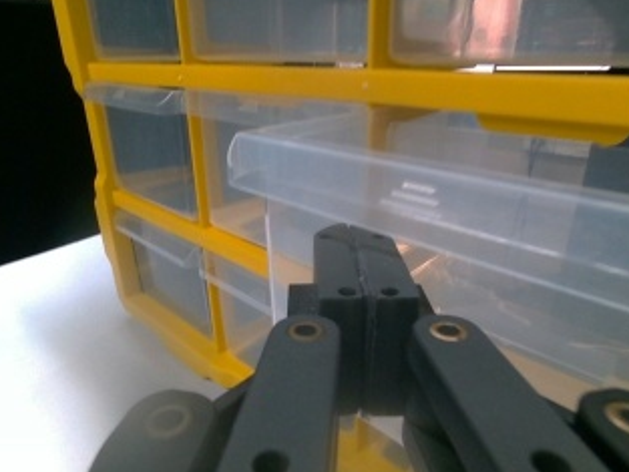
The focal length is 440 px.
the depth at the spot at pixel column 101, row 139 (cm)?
33.2 centimetres

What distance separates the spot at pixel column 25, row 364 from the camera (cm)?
33.7 centimetres

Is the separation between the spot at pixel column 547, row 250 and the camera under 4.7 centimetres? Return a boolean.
false

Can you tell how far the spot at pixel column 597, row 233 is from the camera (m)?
0.077 metres

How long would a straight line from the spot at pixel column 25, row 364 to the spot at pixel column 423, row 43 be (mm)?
364 millimetres

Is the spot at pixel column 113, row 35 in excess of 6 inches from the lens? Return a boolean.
true

